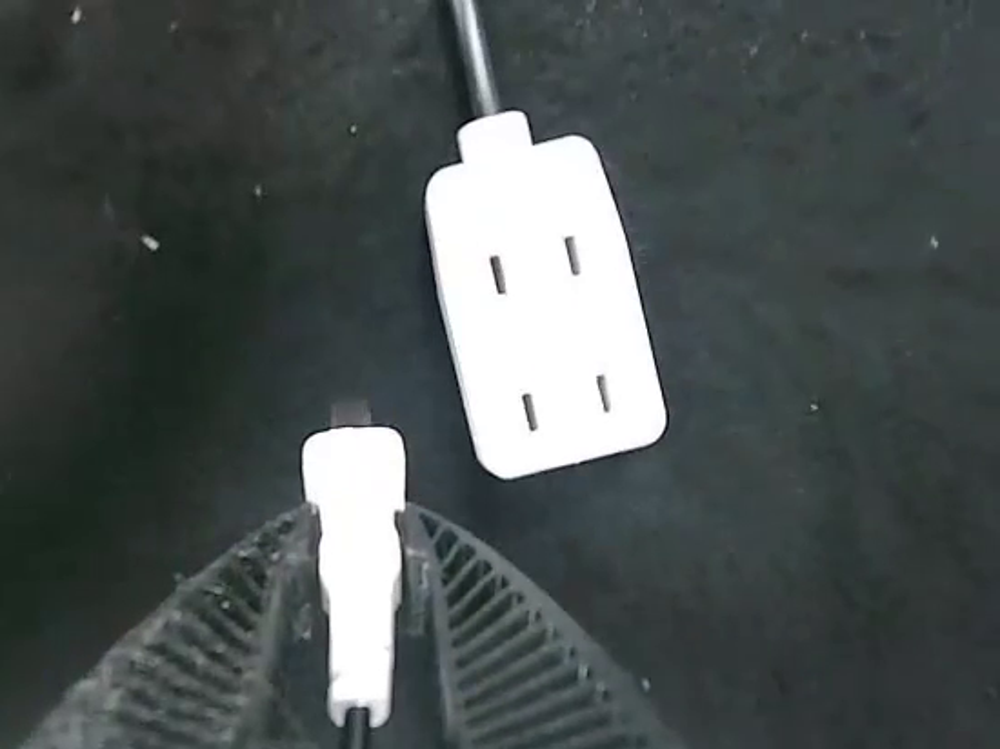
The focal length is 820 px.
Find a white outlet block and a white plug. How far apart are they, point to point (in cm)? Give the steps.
White outlet block: at (546, 309), depth ≈ 13.0 cm
White plug: at (355, 488), depth ≈ 12.2 cm
Difference in the image plane ≈ 4.0 cm
Depth difference = 13.0 − 12.2 = 0.8 cm
Straight-line distance = √(difference in the image plane² + depth difference²) = √(4.0² + 0.8²) = 4.1 cm
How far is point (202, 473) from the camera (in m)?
0.149
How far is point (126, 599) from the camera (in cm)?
15.0
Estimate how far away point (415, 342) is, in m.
0.148
